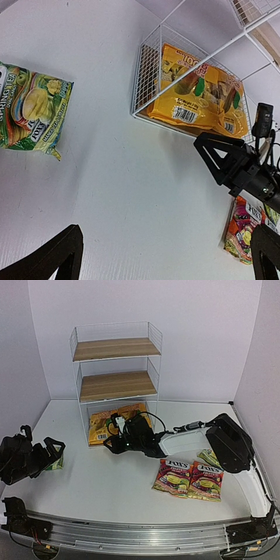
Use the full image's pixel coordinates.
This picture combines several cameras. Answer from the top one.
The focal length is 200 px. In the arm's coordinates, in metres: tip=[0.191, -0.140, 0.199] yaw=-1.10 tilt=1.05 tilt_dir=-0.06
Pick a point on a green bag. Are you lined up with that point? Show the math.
Green bag: at (24, 111)
Spot straight below the gripper: (69, 218)
Error right in the image ≈ -0.089 m
Error up in the image ≈ 0.122 m
Image right, in the arm's axes = (cos(yaw), sin(yaw)) = (cos(-1.10), sin(-1.10)) = (0.454, -0.891)
Image up, in the arm's axes = (-sin(yaw), cos(yaw)) = (0.891, 0.454)
Move = error right × image right + error up × image up = -0.089 × (0.454, -0.891) + 0.122 × (0.891, 0.454) = (0.068, 0.135) m
Target = tip + move = (0.191, -0.140) + (0.068, 0.135) = (0.259, -0.005) m
Length of the move = √(0.068² + 0.135²) = 0.151 m
Lined up (within 0.02 m)? 0.151 ≥ 0.02, so no
